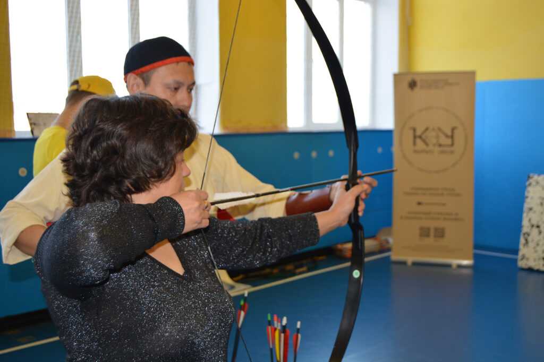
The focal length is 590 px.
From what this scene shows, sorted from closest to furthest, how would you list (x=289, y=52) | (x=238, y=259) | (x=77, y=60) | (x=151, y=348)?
1. (x=151, y=348)
2. (x=238, y=259)
3. (x=77, y=60)
4. (x=289, y=52)

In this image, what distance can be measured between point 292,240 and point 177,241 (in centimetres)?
28

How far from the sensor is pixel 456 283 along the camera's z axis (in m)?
3.78

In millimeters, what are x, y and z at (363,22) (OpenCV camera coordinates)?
(913, -1594, 5867)

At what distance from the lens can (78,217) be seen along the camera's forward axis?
2.71 ft

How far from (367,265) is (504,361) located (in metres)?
1.89

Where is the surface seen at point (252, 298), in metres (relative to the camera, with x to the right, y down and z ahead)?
(-0.11, 0.69, 3.44)

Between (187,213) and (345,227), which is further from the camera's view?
(345,227)

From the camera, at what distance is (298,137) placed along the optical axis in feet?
14.4

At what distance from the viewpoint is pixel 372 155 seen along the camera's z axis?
507cm

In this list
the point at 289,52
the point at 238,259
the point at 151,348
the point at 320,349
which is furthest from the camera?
the point at 289,52

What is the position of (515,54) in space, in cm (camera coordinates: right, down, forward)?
(202, -105, 486)

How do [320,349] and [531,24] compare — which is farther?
[531,24]

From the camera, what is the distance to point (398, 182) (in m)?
4.35

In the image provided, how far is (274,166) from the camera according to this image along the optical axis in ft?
13.7

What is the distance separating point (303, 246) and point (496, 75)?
426cm

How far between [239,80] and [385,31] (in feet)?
7.46

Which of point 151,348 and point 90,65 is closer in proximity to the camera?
point 151,348

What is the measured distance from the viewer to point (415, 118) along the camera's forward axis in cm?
429

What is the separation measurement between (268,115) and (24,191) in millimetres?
3124

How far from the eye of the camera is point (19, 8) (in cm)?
319

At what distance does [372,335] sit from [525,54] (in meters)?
3.10

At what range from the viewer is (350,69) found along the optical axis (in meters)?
5.86
